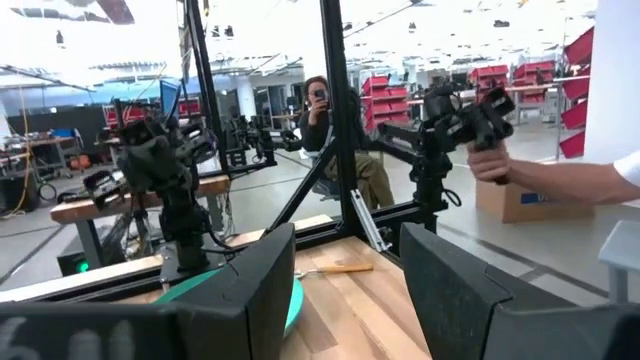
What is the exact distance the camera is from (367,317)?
0.489 meters

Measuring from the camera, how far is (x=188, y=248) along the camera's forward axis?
65.1 cm

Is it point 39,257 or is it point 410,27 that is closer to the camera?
point 39,257

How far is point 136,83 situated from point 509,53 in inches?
237.86

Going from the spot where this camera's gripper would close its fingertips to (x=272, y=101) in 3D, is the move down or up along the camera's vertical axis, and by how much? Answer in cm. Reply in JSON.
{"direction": "up", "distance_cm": 132.3}

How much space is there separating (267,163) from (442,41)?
4.697 m

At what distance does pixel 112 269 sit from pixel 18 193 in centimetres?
546.7

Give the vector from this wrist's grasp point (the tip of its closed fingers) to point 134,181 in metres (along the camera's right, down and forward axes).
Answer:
(-0.271, -0.021, 0.338)

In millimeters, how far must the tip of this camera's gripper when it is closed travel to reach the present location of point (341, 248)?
634

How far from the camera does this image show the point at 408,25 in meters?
5.256

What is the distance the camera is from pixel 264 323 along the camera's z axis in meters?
0.069

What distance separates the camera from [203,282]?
0.065 m

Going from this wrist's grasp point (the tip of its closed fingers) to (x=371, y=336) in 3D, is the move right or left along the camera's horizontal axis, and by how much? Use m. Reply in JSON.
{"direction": "right", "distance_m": 0.059}

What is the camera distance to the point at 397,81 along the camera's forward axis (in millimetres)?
5474

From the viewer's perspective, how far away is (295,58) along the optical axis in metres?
5.183

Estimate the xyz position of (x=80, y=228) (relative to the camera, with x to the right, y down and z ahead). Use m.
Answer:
(-1.151, 0.217, 1.526)

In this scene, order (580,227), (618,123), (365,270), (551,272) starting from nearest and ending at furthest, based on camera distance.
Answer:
(365,270) < (551,272) < (580,227) < (618,123)

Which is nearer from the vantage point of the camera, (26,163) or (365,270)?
(365,270)

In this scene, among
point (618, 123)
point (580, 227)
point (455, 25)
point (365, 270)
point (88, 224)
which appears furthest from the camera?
point (455, 25)

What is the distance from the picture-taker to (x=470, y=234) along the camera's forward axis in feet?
9.287

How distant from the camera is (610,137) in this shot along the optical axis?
10.188 feet

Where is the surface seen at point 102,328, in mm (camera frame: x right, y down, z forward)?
(-24, 16, 35)

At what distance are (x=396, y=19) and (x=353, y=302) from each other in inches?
220.19

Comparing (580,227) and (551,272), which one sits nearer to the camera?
(551,272)

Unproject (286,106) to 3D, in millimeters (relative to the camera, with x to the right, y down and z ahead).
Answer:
(-575, -1229, 5221)

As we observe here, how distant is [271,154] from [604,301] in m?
2.087

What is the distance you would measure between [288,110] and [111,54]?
267.1 cm
